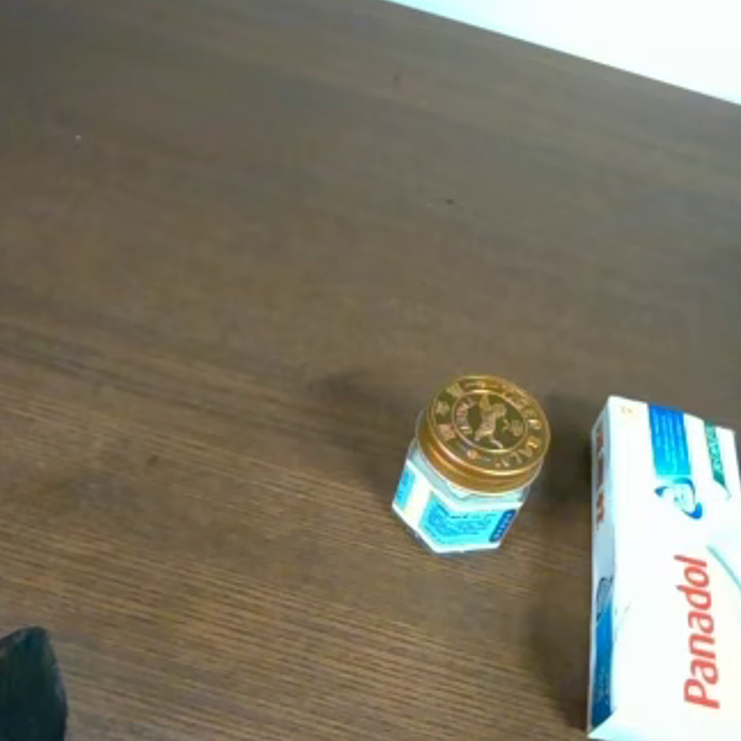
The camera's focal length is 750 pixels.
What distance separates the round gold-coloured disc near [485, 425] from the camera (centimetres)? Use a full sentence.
The range from the camera to the round gold-coloured disc near [485, 425] is 22.4 cm.
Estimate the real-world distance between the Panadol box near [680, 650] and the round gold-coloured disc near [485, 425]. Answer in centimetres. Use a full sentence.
The Panadol box near [680, 650] and the round gold-coloured disc near [485, 425] sit about 8.6 cm from each other.
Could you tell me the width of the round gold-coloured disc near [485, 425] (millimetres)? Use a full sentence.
The breadth of the round gold-coloured disc near [485, 425] is about 37 mm.
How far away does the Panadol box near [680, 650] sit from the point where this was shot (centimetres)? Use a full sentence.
The range from the camera to the Panadol box near [680, 650] is 21.6 cm.
